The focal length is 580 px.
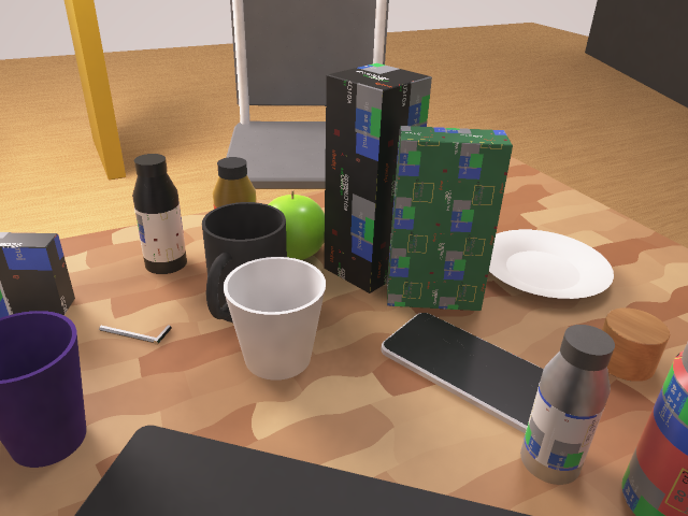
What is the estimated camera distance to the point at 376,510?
37.2cm

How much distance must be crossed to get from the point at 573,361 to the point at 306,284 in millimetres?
228

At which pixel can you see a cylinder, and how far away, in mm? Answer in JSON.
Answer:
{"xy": [635, 343], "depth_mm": 478}

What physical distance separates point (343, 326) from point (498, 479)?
0.661 ft

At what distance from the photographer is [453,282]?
56.0cm

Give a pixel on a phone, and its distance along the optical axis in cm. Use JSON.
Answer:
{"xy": [467, 368], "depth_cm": 49.4}

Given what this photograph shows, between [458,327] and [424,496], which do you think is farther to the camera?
[458,327]

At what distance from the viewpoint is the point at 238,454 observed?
1.333 feet

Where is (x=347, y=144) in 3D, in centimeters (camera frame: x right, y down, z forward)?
(0.4, -10.6, 53.9)

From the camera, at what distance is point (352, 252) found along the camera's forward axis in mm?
591

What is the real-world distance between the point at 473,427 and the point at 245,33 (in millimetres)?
1385

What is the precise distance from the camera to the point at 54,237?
529 millimetres

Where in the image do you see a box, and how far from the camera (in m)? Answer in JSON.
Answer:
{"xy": [445, 215], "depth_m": 0.523}

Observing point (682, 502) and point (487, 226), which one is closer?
point (682, 502)

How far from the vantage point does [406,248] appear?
543 millimetres

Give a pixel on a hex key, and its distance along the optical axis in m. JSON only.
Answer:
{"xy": [137, 335], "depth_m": 0.523}

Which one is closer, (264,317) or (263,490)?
(263,490)

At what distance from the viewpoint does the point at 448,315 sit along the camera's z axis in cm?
57.0

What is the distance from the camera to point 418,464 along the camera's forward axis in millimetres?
417

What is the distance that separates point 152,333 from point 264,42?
4.052ft

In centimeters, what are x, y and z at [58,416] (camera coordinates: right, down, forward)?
(-19.2, 10.7, 38.9)
